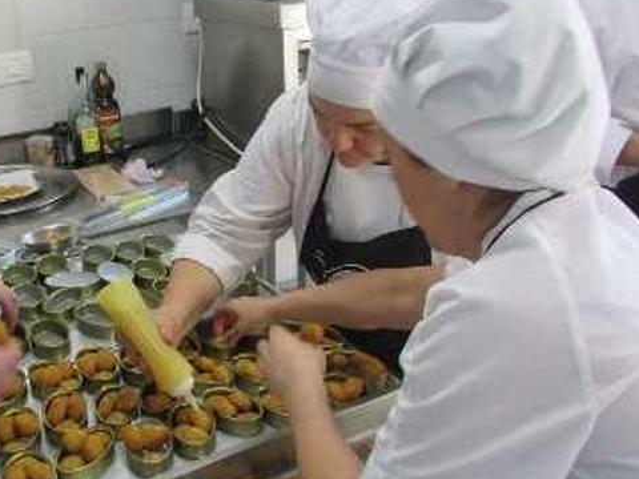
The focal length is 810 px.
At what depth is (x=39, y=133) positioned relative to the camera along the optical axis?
2178 mm

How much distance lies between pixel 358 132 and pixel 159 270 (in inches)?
21.1

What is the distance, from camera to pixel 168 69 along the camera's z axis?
91.7 inches

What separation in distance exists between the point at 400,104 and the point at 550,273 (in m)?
0.19

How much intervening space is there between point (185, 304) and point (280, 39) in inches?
34.0

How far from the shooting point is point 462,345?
0.67 m

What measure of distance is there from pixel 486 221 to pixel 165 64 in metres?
1.74

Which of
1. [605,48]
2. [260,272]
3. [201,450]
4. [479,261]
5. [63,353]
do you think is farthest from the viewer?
[260,272]

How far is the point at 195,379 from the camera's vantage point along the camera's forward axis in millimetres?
1143

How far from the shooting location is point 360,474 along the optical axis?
2.57ft

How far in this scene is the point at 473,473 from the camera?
2.25 feet

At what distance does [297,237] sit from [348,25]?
459mm

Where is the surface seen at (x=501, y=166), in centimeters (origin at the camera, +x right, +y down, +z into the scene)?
(15, -6, 68)

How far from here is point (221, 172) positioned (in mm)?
2163

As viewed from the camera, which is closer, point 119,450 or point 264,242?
point 119,450

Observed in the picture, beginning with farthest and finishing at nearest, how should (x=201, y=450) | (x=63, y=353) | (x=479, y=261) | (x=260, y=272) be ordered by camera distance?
(x=260, y=272) > (x=63, y=353) > (x=201, y=450) > (x=479, y=261)

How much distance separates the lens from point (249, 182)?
1374 mm

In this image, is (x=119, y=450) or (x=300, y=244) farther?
(x=300, y=244)

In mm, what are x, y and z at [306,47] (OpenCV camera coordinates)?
(-31, -456, 1919)

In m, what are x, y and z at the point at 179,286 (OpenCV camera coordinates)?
(-0.22, 0.08, 1.27)

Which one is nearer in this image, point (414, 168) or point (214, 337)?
point (414, 168)

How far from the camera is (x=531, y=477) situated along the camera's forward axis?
2.24 feet

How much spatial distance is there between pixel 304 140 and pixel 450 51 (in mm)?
666
